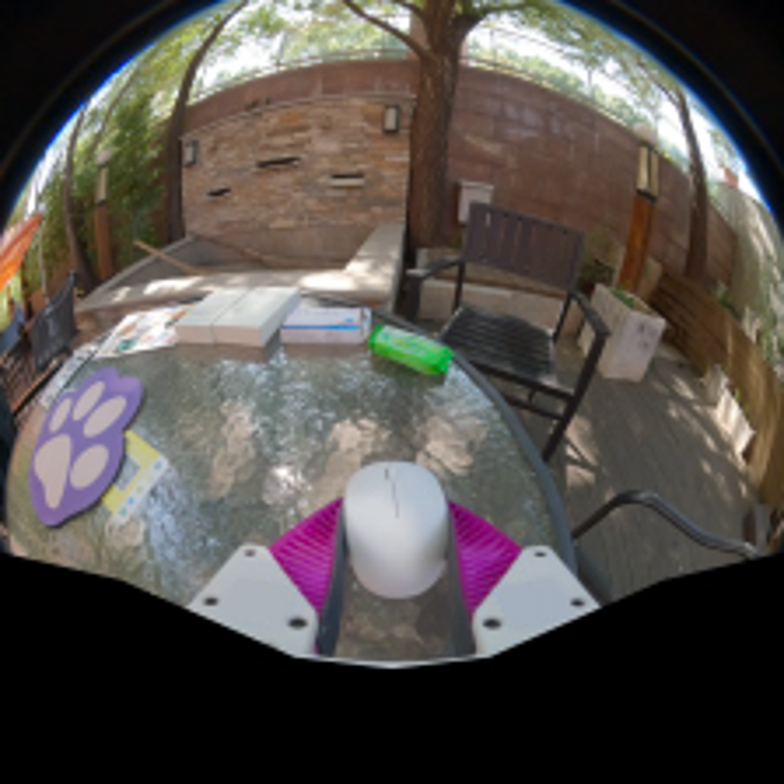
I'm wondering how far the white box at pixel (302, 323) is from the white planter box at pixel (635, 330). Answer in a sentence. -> Going straight from the white planter box at pixel (635, 330) to the white box at pixel (302, 323) covers 196.4 centimeters.
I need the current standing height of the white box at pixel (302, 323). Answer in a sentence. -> The white box at pixel (302, 323) rises 2.0 centimeters from the work surface.
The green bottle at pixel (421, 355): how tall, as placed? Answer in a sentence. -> In this pose, the height of the green bottle at pixel (421, 355) is 2.3 centimeters.
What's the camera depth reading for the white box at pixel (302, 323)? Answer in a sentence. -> The camera depth at the white box at pixel (302, 323) is 35.5 centimeters.
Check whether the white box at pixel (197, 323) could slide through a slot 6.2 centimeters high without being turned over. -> yes
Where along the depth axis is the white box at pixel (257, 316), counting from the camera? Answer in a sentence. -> The white box at pixel (257, 316) has a depth from the camera of 35.2 centimeters.
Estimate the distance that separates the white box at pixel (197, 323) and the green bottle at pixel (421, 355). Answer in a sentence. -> The white box at pixel (197, 323) and the green bottle at pixel (421, 355) are 29.3 centimeters apart.
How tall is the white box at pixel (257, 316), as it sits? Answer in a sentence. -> As it sits, the white box at pixel (257, 316) is 2.9 centimeters tall.
